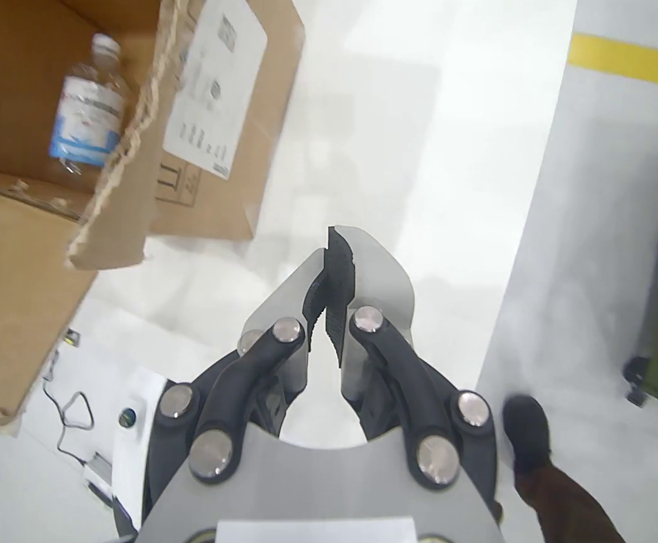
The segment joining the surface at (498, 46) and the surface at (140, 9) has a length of 38.5 cm.
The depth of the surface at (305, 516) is 5.1 cm.
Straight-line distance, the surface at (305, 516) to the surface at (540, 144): 32.1 cm.
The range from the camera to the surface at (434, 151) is 27.9 cm.
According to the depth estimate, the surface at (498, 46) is 25.8 cm from the camera.
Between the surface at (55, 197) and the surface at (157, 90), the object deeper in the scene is the surface at (55, 197).
